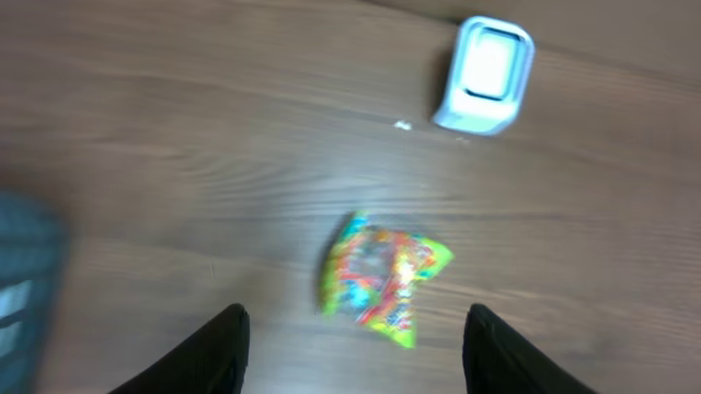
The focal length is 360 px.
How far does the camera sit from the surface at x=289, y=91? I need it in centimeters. ~46.5 cm
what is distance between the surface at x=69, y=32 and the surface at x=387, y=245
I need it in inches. ~18.2 in
